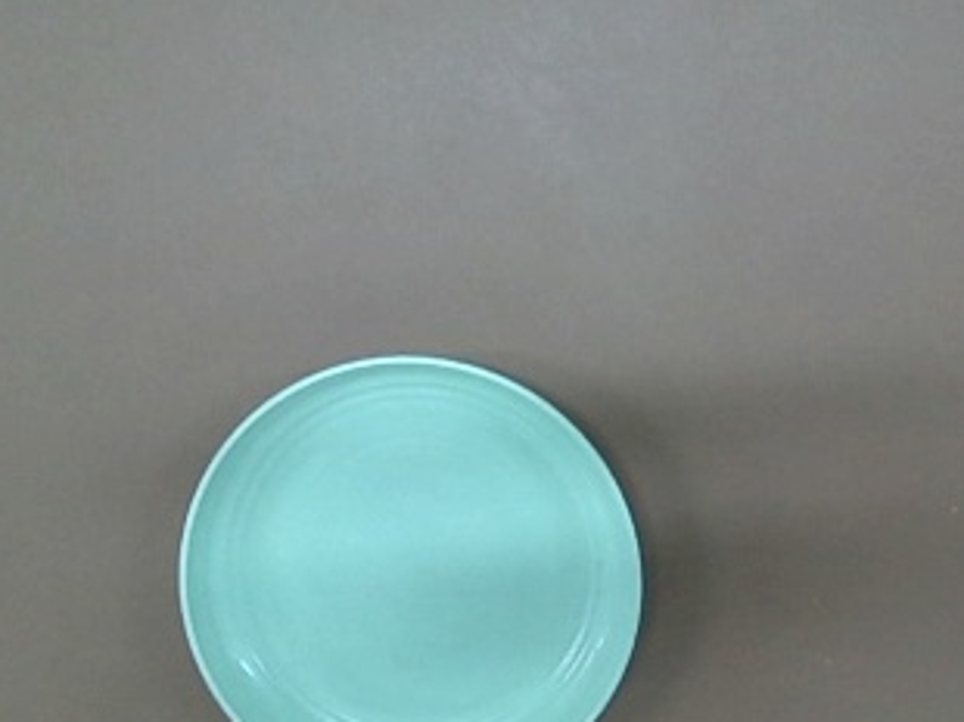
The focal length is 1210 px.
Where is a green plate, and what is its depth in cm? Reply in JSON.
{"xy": [412, 561], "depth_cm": 53.2}
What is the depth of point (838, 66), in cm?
52.0
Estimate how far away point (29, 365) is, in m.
0.53
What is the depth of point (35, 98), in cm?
52.4
